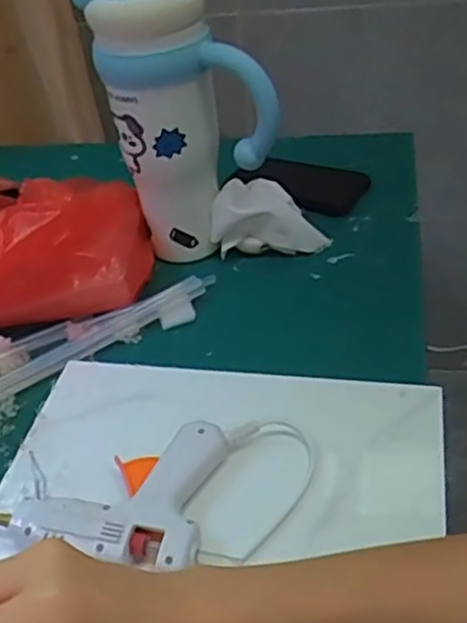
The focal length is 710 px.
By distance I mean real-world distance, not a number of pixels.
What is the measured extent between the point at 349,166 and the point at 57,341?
15.01 inches

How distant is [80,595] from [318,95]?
3.968ft

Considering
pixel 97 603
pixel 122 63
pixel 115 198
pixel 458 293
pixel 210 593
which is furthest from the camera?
pixel 458 293

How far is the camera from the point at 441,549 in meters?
0.38

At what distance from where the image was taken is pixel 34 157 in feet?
3.04

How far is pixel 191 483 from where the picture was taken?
461mm

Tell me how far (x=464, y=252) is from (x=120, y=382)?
949 millimetres

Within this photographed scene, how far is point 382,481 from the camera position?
481 millimetres

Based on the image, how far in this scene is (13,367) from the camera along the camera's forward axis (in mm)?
597

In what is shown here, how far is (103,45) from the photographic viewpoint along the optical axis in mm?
577

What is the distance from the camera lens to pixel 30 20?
94.3 cm

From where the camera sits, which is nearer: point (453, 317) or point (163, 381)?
point (163, 381)

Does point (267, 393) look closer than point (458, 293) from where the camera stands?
Yes

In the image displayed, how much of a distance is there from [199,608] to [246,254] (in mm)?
439

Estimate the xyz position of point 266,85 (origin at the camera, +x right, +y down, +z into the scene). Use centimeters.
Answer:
(2.6, -18.1, 56.7)

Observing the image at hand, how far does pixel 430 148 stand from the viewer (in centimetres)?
124.9

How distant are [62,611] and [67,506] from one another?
196 millimetres

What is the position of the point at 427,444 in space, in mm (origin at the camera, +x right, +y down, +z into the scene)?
(134, 92, 495)

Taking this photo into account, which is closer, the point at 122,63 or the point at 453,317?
the point at 122,63

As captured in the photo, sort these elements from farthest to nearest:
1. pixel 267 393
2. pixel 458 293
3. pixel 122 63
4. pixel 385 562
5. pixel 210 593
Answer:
pixel 458 293, pixel 122 63, pixel 267 393, pixel 385 562, pixel 210 593

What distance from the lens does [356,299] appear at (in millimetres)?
694

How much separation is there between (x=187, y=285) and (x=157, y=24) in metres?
0.22

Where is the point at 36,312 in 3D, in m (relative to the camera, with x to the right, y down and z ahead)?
(-0.171, 0.001, 0.617)
